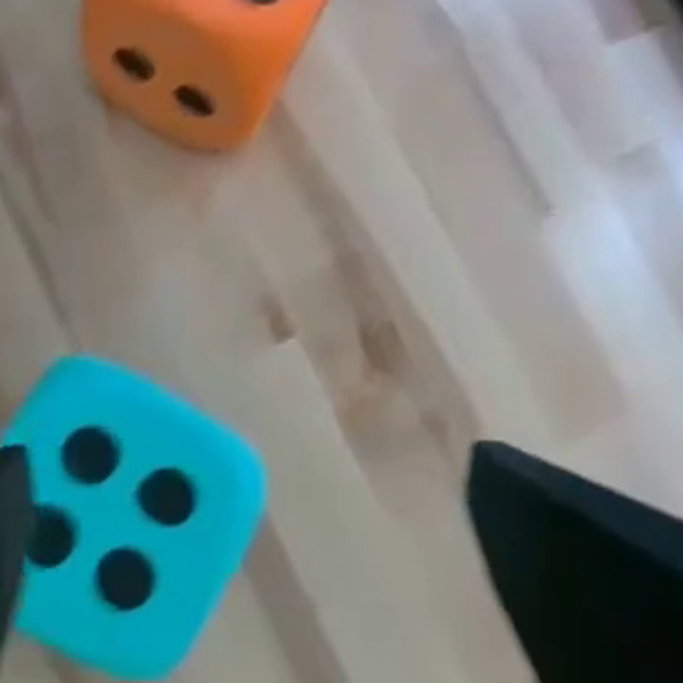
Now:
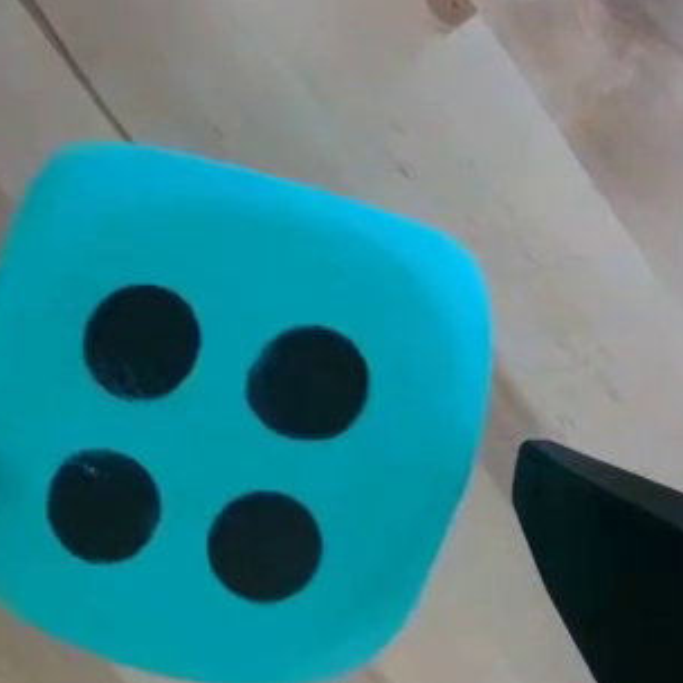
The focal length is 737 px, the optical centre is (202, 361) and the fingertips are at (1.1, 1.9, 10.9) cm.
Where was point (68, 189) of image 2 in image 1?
[70, 374]
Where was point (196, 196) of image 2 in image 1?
[134, 392]
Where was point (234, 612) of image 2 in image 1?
[102, 612]
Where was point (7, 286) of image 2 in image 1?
[28, 411]
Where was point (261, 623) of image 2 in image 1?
[115, 622]
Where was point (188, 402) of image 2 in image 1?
[105, 491]
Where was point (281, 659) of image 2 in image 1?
[121, 647]
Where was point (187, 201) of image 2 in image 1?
[129, 393]
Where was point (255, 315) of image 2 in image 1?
[148, 455]
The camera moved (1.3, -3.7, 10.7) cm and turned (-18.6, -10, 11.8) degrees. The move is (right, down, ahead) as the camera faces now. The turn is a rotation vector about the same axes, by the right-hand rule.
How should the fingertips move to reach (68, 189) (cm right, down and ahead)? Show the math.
Same point in image 1: (70, 374)
Lens distortion: small
Corrected for the turn = (70, 374) rotated by (18.6, 10, -11.8) degrees = (178, 145)
Parallax in x = 178 - 68 = 110 px
Pixels from centre = 178 - 202 = -24 px
Depth = (focal length · move right - pixels from centre · move ahead) / parallax = (737 · 1.3 - (-24) · 10.7) / 110 = (958.1 - (-256.8)) / 110 = 1214.9 / 110 = 11.0 cm
Right of the camera = (x - centre x) · depth / focal length = (68 - 202) · 11.0 / 737 = -2.0 cm
Down from the camera = (y - centre y) · depth / focal length = (189 - 361) · 11.0 / 737 = -2.6 cm
From the fingertips = (right, down, depth) - fingertips = (-2.0, -2.6, 11.0) - (1.1, 1.9, 10.9) = (-3.1, -4.5, 0.1) cm
Would the fingertips close on that exact spot? no
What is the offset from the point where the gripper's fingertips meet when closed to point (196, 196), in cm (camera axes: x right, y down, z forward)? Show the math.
Same point in image 1: (134, 392)
Lens distortion: too large to triangulate
Depth ≈ 10.6 cm
Right of the camera = (x - centre x) · depth / focal length = (196 - 202) · 10.6 / 737 = -0.1 cm
Down from the camera = (y - centre y) · depth / focal length = (196 - 361) · 10.6 / 737 = -2.4 cm
From the fingertips = (right, down, depth) - fingertips = (-0.1, -2.4, 10.6) - (1.1, 1.9, 10.9) = (-1.2, -4.3, -0.3) cm
Would the fingertips close on that exact spot? no
